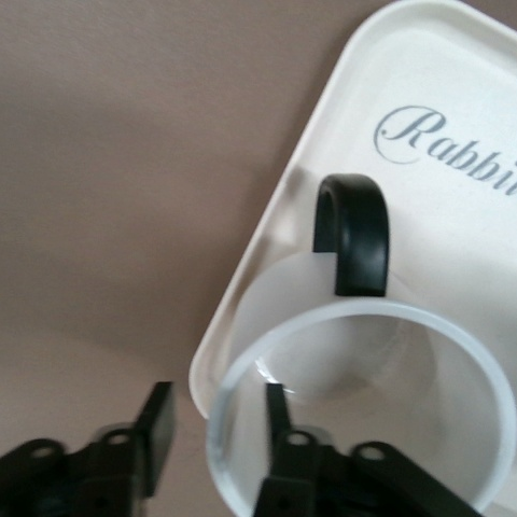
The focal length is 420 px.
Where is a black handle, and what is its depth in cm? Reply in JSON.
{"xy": [353, 231], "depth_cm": 12.4}
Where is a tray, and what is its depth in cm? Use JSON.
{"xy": [499, 109], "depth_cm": 18.1}
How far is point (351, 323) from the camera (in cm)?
20.8
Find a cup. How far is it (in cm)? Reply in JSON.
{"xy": [369, 372], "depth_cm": 21.5}
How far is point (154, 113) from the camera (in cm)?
18.9
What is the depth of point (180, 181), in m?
0.197
